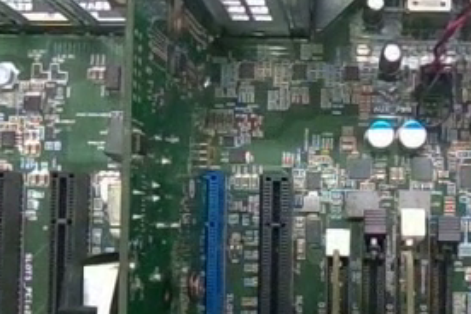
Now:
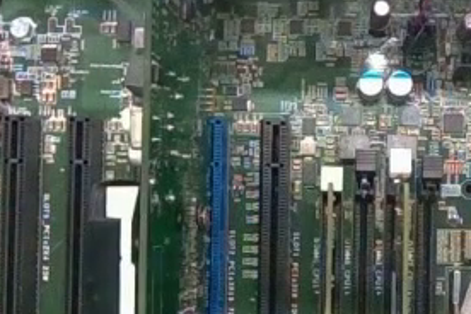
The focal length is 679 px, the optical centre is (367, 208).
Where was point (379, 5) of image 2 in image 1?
[389, 50]
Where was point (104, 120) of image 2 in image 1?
[91, 174]
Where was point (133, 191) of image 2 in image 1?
[113, 273]
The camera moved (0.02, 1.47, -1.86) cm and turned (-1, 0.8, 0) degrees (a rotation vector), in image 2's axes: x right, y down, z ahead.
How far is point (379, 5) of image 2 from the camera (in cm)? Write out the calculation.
Match in image 1: (389, 50)
Lens distortion: small
With the camera's turn undone = (389, 50) rotated by (1, -0.8, 0) degrees = (380, 38)
Parallax in y = 38 - 5 = 33 px
Pixels from centre = 38 - 208 = -170 px
Depth = (focal length * move down - pixels from centre * move ahead) / parallax = (679 * 1.47 - (-170) * (-1.86)) / 33 = (998.13 - 316.2) / 33 = 681.93 / 33 = 20.7 cm
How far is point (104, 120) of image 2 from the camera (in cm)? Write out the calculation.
Match in image 1: (91, 174)
Lens distortion: small
With the camera's turn undone = (91, 174) rotated by (1, -0.8, 0) degrees = (80, 162)
Parallax in y = 162 - 120 = 42 px
Pixels from centre = 162 - 208 = -46 px
Depth = (focal length * move down - pixels from centre * move ahead) / parallax = (679 * 1.47 - (-46) * (-1.86)) / 42 = (998.13 - 85.56) / 42 = 912.57 / 42 = 21.7 cm
